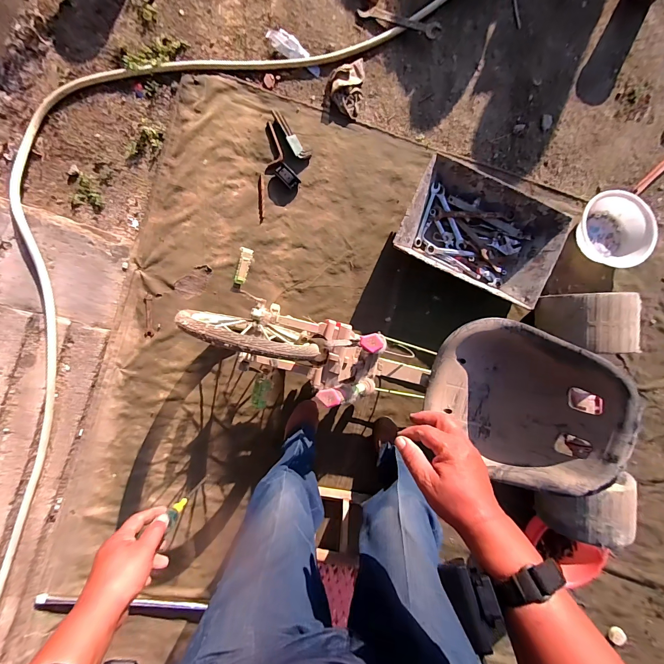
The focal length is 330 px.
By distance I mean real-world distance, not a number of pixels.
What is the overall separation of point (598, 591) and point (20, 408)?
1991 mm

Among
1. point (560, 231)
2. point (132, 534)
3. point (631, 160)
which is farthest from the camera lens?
point (631, 160)

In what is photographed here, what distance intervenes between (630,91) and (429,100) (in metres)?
0.67

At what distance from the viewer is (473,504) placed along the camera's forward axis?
1.139ft

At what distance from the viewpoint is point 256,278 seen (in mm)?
1057

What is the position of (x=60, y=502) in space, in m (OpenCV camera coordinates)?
(-0.880, 0.551, 1.065)

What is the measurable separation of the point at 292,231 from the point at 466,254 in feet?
1.86

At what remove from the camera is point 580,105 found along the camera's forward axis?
107.5 cm

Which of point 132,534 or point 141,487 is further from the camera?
point 141,487

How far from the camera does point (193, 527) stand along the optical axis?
1108 mm

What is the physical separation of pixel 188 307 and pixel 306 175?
563 millimetres

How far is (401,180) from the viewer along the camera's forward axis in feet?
3.46

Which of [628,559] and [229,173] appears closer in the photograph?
[229,173]

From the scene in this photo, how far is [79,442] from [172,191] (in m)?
0.85

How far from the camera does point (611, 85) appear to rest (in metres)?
1.07

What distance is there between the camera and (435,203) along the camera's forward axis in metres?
1.02

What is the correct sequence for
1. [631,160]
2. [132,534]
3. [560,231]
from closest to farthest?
[132,534] → [560,231] → [631,160]

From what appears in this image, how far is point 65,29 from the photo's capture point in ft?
3.14

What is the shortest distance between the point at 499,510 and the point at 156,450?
1.08m

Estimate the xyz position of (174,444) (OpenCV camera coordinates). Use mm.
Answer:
(-521, 373, 1091)

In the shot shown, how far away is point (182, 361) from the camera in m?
1.07

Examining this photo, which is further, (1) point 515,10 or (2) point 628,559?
(2) point 628,559

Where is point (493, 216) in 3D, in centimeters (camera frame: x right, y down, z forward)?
(50.7, -36.3, 103.1)
